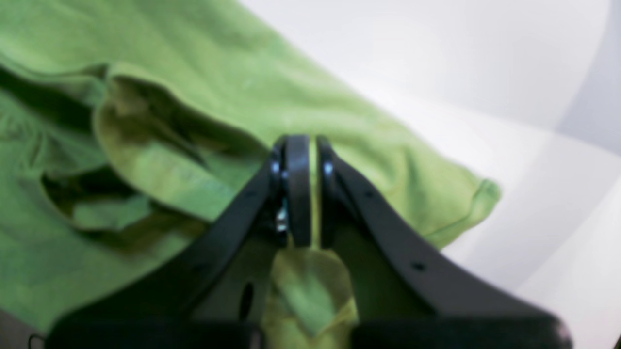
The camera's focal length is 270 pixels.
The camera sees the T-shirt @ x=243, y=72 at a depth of 0.131 m.
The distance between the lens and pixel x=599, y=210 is 0.265 m.
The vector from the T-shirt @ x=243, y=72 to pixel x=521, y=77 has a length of 0.206 m.
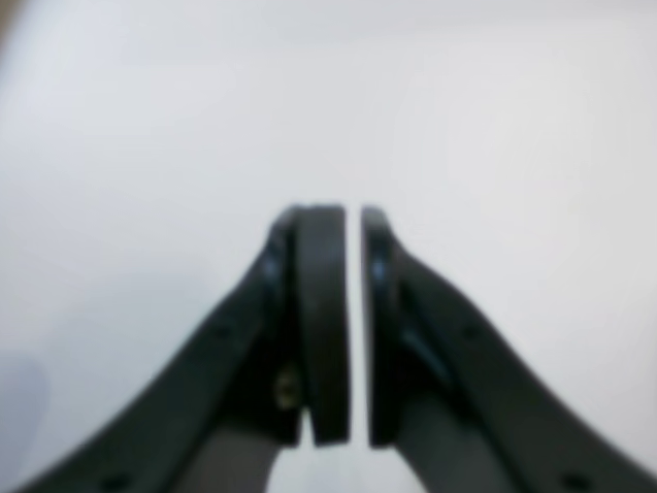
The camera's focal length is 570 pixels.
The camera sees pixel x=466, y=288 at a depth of 0.187 m.
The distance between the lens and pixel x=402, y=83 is 0.198 m.
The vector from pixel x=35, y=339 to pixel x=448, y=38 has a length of 0.167 m.
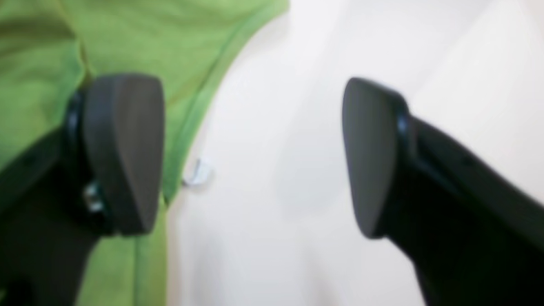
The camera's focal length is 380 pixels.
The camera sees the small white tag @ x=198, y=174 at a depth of 0.216 m.
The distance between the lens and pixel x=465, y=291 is 0.072 m.
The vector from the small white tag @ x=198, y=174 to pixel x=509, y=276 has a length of 0.173 m.
